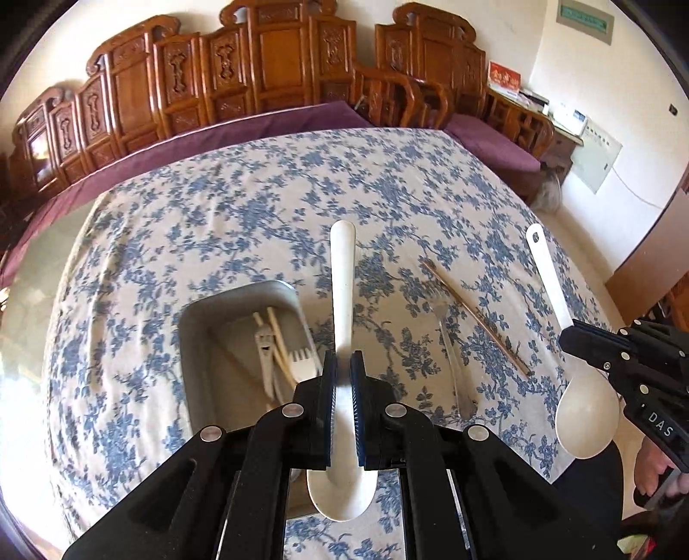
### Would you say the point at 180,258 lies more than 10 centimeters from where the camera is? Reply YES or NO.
YES.

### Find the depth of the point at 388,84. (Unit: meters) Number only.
0.706

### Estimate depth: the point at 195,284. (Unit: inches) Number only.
12.0

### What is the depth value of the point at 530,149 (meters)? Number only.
0.970

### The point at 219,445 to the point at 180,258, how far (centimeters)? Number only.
34.1

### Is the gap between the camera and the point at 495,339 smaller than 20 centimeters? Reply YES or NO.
NO.

